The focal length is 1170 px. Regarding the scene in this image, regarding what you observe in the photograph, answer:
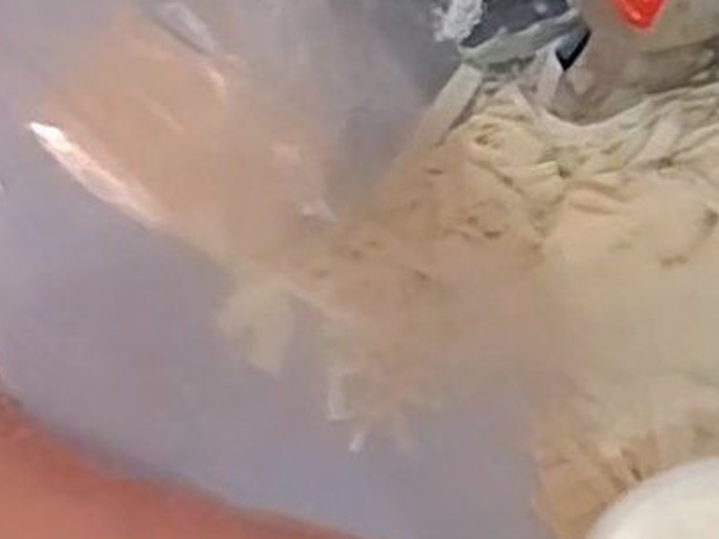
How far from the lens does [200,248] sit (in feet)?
2.266

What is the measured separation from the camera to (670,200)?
0.641 metres

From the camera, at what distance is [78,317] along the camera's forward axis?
70.3 centimetres

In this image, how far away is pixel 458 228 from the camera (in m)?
0.677

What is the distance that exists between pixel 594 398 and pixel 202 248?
241 mm

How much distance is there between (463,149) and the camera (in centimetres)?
69.0

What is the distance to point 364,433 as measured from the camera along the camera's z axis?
2.217 feet

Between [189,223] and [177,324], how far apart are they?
59 millimetres

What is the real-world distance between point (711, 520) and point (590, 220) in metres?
0.179

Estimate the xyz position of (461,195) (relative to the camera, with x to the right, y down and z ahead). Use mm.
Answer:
(59, -42, 682)

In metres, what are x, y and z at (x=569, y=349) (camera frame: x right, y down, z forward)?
(0.119, 0.045, 0.658)

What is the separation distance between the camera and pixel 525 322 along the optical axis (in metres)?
0.665

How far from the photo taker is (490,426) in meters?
0.664

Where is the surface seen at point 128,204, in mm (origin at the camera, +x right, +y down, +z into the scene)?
(-134, -37, 698)

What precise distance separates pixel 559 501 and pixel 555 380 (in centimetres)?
6.8

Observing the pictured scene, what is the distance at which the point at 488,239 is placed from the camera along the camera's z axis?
67.2 cm
